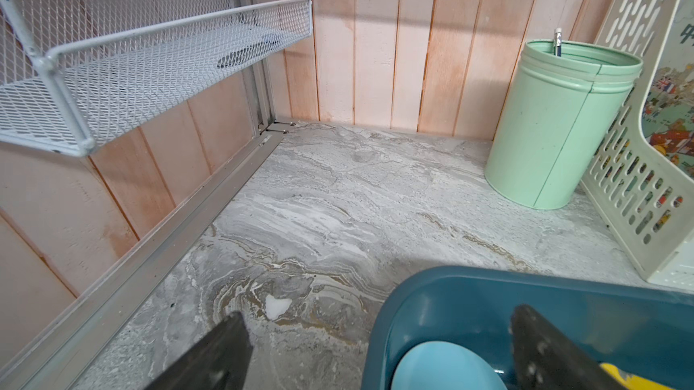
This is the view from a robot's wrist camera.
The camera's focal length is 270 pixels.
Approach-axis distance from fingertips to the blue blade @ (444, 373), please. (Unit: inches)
1 in
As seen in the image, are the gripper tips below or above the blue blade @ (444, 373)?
above
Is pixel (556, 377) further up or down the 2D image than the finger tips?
down
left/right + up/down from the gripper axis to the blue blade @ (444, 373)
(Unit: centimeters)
right 4 cm; down 8 cm
